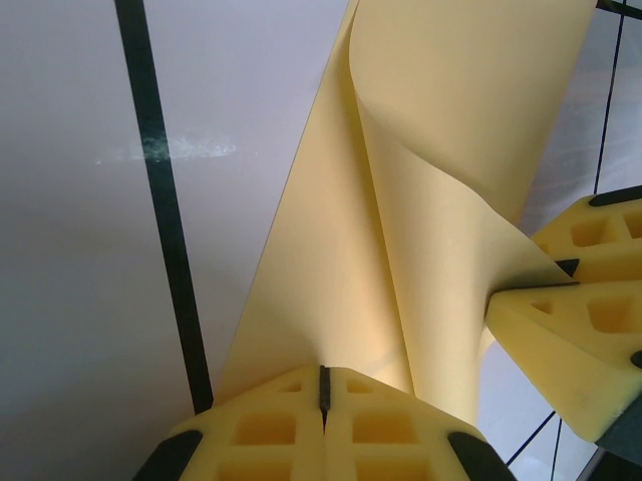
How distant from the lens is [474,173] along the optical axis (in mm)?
122

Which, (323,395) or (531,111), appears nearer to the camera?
(323,395)

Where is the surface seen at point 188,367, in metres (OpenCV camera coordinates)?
(-0.025, 0.023, 0.074)

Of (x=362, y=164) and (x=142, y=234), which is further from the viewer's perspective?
(x=362, y=164)

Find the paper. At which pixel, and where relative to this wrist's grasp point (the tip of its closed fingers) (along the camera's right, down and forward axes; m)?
[401, 199], offset (0.017, -0.044, -0.007)

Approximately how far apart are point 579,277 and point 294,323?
0.08 m

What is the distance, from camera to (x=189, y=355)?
74 mm

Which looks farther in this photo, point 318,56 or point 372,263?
point 372,263

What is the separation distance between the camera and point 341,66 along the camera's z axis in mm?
82

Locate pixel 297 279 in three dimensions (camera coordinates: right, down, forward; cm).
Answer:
(-0.5, 0.8, 8.6)

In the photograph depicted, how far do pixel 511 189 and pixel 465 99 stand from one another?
0.04m

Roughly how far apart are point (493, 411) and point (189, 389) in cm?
14.1

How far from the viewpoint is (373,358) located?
108 millimetres

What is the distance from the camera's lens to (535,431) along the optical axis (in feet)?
0.68

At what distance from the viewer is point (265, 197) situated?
0.08 metres

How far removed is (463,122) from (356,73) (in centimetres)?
4.3

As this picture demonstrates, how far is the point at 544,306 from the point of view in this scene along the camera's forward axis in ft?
0.33

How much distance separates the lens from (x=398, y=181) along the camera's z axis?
85 millimetres
